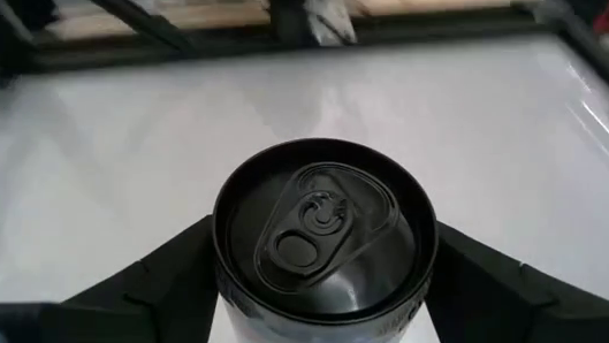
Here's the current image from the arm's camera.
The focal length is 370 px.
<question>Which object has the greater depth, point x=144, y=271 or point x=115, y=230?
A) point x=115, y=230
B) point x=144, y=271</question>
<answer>A)</answer>
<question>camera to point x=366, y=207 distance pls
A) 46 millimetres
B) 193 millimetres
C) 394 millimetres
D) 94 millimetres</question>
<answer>D)</answer>
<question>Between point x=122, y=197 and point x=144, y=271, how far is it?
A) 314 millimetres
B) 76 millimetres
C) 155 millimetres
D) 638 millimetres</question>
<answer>A)</answer>
